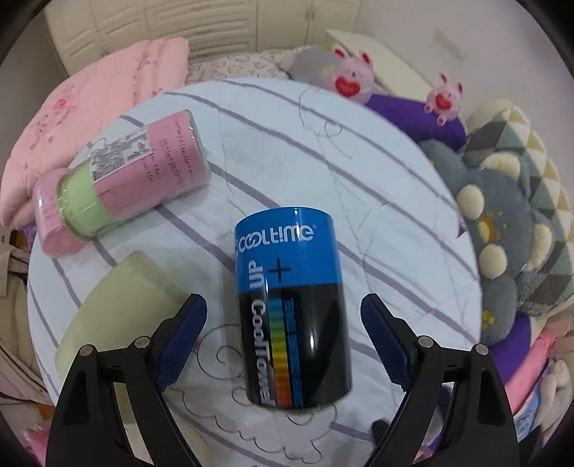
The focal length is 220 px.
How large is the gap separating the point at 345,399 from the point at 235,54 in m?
1.945

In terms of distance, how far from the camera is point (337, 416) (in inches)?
4.98

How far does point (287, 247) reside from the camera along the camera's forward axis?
0.358ft

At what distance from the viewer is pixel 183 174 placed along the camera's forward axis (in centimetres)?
14.8

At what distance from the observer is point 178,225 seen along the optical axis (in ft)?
0.565

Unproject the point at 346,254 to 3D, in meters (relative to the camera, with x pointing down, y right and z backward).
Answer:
(0.014, 0.052, -0.174)

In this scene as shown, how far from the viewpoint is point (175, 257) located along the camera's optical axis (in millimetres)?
163

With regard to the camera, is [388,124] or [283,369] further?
[388,124]

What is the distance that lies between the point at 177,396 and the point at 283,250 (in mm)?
144

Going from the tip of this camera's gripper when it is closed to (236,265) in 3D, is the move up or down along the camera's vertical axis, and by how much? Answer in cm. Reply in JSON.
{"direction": "up", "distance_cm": 1.8}

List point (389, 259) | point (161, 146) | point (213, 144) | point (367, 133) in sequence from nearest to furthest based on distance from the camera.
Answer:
point (161, 146)
point (389, 259)
point (213, 144)
point (367, 133)

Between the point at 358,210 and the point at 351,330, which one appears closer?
the point at 351,330

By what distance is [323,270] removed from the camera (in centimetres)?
10.9

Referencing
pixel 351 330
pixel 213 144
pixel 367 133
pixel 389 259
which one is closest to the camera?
pixel 351 330

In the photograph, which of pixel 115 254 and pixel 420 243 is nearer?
pixel 115 254

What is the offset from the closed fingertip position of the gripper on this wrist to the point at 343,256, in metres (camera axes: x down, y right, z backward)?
(-0.019, 0.050, -0.043)

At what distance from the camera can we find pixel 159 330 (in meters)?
0.076

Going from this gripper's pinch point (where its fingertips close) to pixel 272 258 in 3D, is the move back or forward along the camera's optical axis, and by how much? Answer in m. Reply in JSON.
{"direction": "back", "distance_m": 0.022}

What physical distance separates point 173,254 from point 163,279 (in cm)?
6.0

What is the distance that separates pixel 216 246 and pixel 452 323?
0.759 feet

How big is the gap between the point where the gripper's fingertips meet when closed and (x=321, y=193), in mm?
101

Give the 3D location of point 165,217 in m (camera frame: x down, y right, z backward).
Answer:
(-0.016, -0.101, -0.173)

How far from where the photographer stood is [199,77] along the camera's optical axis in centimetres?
90.3

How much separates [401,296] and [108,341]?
212mm

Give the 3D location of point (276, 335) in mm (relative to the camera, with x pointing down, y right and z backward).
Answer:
(47, -3, -97)

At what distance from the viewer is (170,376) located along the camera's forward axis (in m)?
0.066

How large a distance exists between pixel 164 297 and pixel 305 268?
7.9 centimetres
